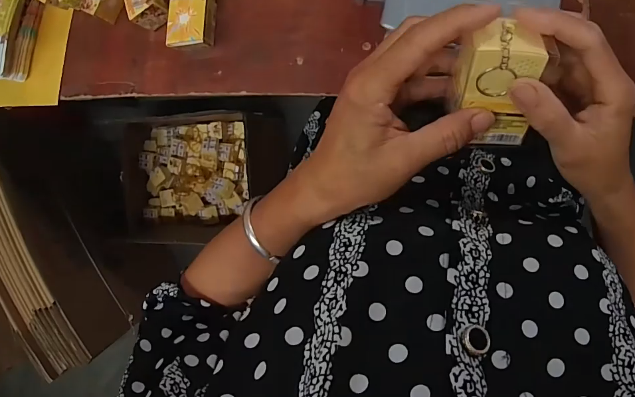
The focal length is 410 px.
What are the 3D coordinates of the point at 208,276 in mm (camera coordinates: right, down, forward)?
(-100, 70, 357)

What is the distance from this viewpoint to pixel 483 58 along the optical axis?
7.84 inches

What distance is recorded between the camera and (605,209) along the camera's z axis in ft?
0.803

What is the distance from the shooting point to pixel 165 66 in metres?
0.434

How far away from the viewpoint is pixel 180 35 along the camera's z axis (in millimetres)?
394

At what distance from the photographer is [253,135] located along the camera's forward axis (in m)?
0.791

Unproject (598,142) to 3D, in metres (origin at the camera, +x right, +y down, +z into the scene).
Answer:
(0.168, -0.032, 0.204)

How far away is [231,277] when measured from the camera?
0.345m

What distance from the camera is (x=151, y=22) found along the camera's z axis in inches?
16.30

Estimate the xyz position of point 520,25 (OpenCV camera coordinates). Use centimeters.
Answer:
(11.2, -9.8, 19.7)

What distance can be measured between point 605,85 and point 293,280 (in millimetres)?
222

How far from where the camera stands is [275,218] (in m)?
0.300

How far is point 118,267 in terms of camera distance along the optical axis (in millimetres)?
821
